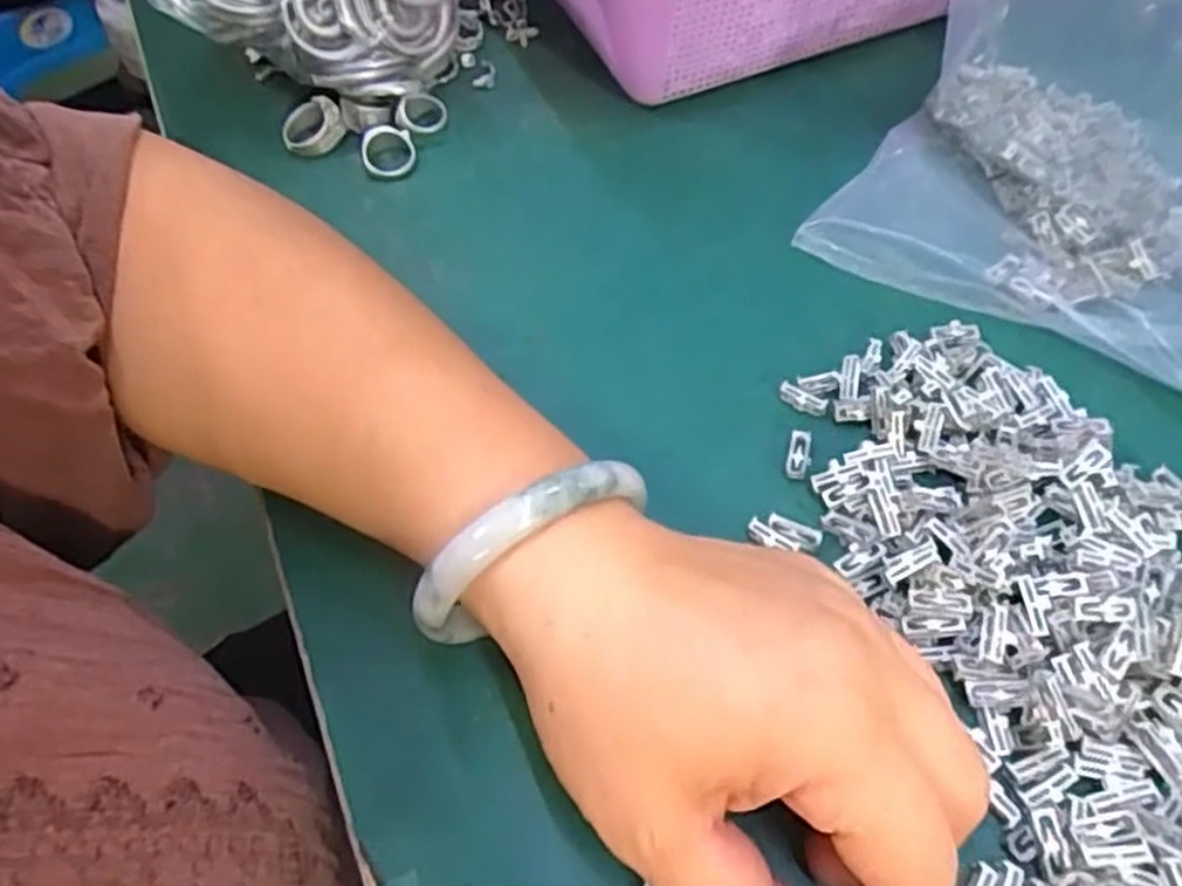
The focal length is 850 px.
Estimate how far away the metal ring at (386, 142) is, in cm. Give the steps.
Endpoints: (359, 152), (417, 152)
True size ≈ 2.5 cm
Size in pixels = 417 − 359 = 58 px
Distance from the camera = focal length × true size / size in pixels = 850 × 2.5 / 58 = 36.6 cm
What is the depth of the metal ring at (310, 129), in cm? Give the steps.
Endpoints: (281, 128), (346, 128)
True size ≈ 3.0 cm
Size in pixels = 346 − 281 = 65 px
Distance from the camera = focal length × true size / size in pixels = 850 × 3.0 / 65 = 39.2 cm
